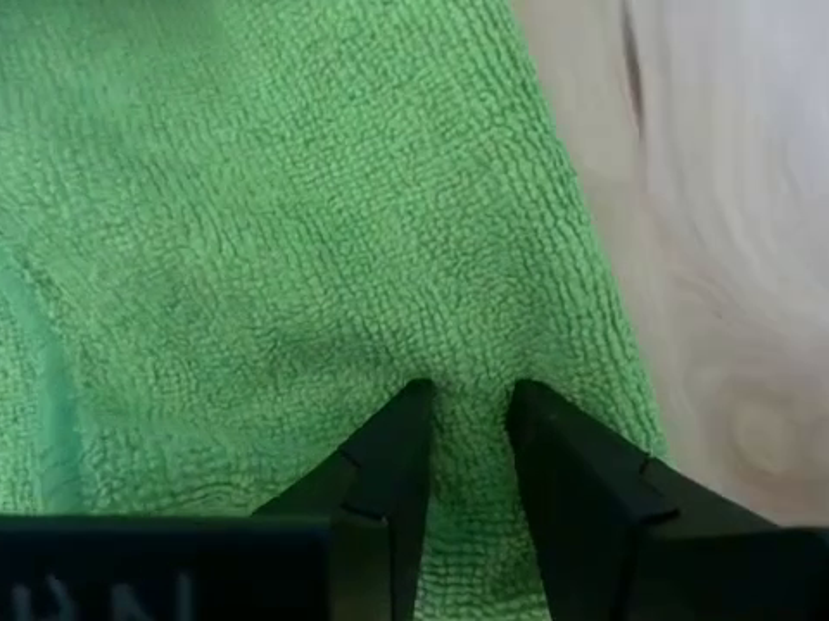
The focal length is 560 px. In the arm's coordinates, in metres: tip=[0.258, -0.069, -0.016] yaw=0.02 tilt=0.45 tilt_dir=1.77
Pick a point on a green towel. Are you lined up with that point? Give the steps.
Green towel: at (468, 366)
Going straight down, the gripper lands at: (474, 413)
Error right in the picture ≈ -0.002 m
Error up in the picture ≈ 0.009 m
Picture right, in the arm's axes = (cos(yaw), sin(yaw)) = (cos(0.02), sin(0.02)) = (1.000, 0.020)
Picture up, in the arm's axes = (-sin(yaw), cos(yaw)) = (-0.020, 1.000)
Move = error right × picture right + error up × picture up = -0.002 × (1.000, 0.020) + 0.009 × (-0.020, 1.000) = (-0.002, 0.009) m
Goal = tip + move = (0.258, -0.069) + (-0.002, 0.009) = (0.256, -0.060) m
Distance to move = √((-0.002)² + 0.009²) = 0.009 m
Lined up (within 0.02 m)? 0.009 < 0.02, so yes
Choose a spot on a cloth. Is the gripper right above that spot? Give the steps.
Cloth: at (297, 225)
Going straight down, the gripper lands at: (474, 413)
Error right in the picture ≈ -0.034 m
Error up in the picture ≈ 0.037 m
Picture right, in the arm's axes = (cos(yaw), sin(yaw)) = (cos(0.02), sin(0.02)) = (1.000, 0.020)
Picture up, in the arm's axes = (-sin(yaw), cos(yaw)) = (-0.020, 1.000)
Move = error right × picture right + error up × picture up = -0.034 × (1.000, 0.020) + 0.037 × (-0.020, 1.000) = (-0.035, 0.036) m
Goal = tip + move = (0.258, -0.069) + (-0.035, 0.036) = (0.223, -0.033) m
Distance to move = √((-0.035)² + 0.036²) = 0.050 m
Lined up (within 0.02 m)? 0.050 ≥ 0.02, so no
